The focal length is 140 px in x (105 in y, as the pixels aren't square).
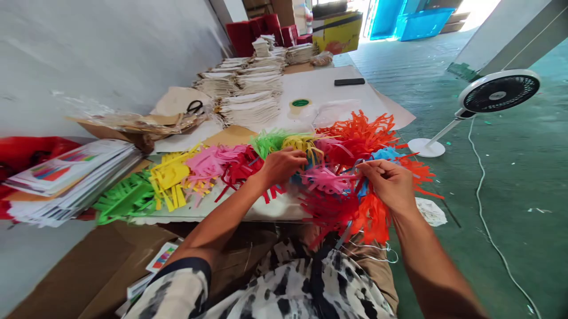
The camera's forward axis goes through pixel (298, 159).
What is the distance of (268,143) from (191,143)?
40.9 cm

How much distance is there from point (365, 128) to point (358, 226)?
41.3 centimetres

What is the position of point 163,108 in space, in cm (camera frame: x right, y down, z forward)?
(-74.3, -37.6, 76.7)

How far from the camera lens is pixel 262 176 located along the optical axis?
30.6 cm

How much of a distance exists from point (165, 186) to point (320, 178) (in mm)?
519

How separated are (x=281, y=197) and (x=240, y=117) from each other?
457 millimetres

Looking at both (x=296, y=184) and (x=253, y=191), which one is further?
(x=296, y=184)

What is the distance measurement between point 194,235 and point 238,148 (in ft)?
1.104

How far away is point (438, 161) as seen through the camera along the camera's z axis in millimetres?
1349

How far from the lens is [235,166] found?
1.449 ft

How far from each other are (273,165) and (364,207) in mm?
245

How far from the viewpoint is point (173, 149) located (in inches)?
23.57

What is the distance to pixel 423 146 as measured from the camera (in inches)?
52.56

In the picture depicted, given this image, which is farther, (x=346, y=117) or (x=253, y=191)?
(x=346, y=117)

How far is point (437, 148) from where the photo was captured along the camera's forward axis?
1.353 m

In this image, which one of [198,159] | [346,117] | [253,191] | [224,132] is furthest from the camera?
[224,132]

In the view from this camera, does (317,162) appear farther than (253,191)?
Yes

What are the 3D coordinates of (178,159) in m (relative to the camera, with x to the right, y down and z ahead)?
(-0.442, -0.006, 0.512)

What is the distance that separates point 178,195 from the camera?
457 millimetres

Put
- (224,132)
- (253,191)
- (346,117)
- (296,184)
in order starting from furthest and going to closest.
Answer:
(224,132) → (346,117) → (296,184) → (253,191)

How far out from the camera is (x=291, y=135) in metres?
0.400

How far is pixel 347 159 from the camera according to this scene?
1.303 feet

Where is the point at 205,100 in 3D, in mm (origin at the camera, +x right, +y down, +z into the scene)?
(-481, -412, 721)
